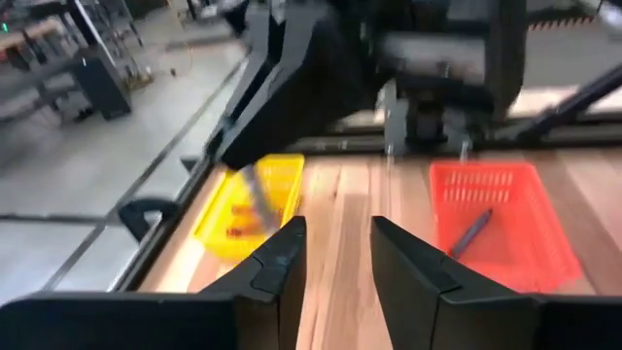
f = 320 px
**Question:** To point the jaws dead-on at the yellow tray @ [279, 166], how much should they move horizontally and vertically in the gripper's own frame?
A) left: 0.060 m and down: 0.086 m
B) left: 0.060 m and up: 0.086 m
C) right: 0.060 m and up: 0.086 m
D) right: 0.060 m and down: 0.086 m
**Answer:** A

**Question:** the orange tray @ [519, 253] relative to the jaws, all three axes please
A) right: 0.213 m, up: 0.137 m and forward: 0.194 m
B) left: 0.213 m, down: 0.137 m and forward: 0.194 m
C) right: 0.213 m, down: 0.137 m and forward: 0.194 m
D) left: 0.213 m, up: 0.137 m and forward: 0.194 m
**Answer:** C

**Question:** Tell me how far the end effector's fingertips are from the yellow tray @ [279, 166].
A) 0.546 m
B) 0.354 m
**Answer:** B

